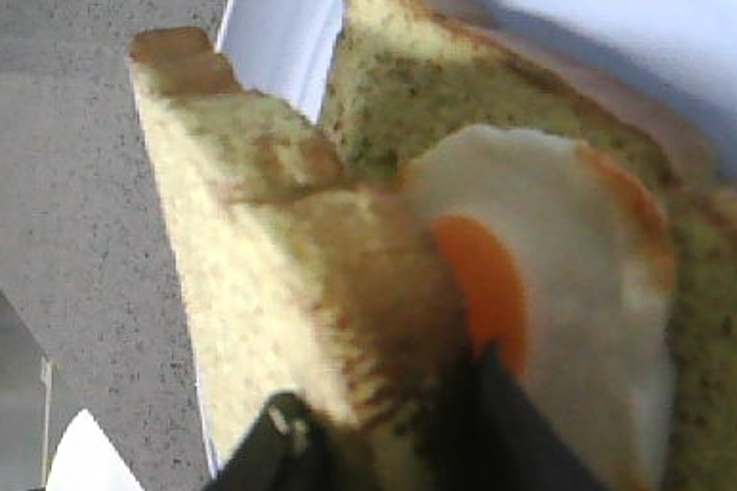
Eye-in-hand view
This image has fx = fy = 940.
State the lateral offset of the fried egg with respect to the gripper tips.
0.021 m right
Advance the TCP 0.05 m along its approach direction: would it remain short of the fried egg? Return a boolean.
false
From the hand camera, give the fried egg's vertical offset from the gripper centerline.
0.008 m up
